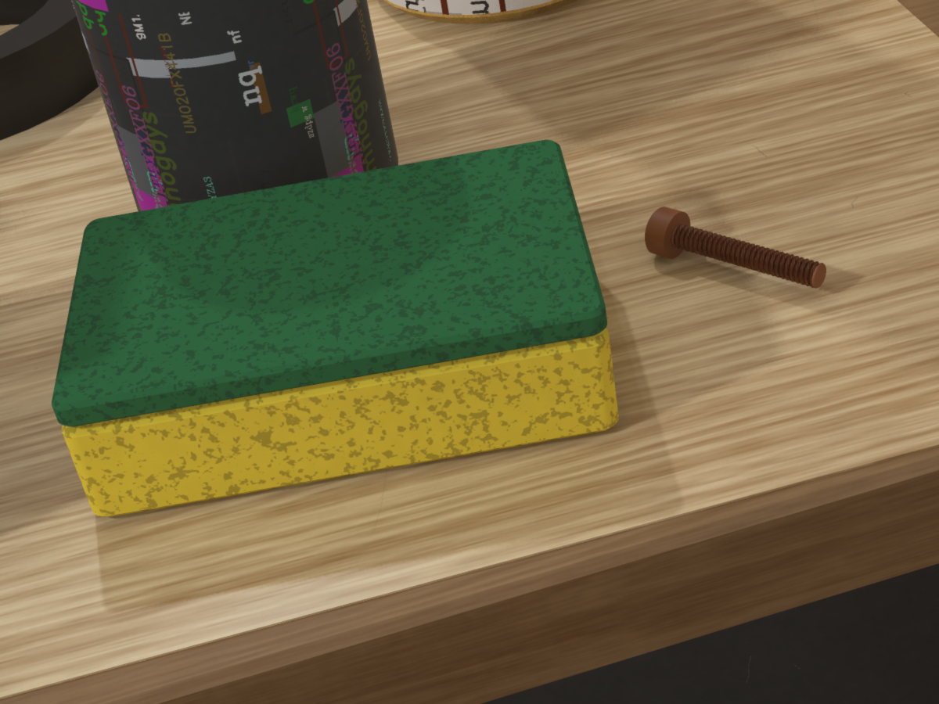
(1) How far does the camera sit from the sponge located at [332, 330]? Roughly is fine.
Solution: 33 cm.
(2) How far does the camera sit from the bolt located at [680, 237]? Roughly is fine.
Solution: 38 cm.
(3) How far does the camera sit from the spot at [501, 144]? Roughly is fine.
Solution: 44 cm.
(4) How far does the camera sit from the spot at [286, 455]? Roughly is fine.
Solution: 33 cm.
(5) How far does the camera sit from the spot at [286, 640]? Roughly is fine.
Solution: 30 cm.
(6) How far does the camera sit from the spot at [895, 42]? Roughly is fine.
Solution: 45 cm.
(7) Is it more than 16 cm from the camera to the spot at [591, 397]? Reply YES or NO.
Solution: YES.
